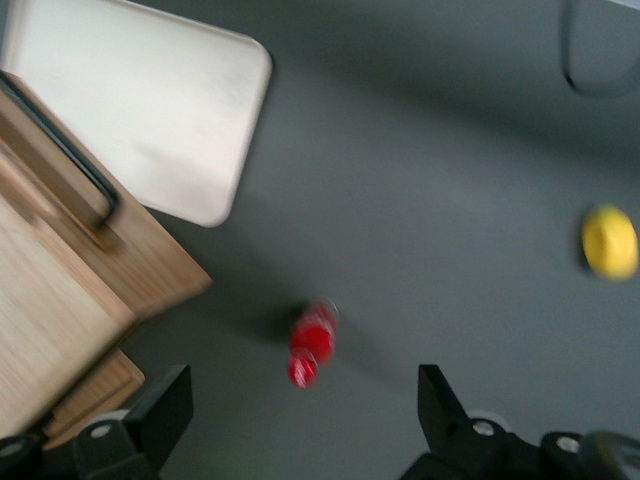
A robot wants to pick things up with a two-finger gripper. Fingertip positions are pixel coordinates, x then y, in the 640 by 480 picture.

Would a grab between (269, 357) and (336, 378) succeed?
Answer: Yes

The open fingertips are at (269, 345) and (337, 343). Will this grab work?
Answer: No

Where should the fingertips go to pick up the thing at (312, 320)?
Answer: [[287, 346], [323, 376]]

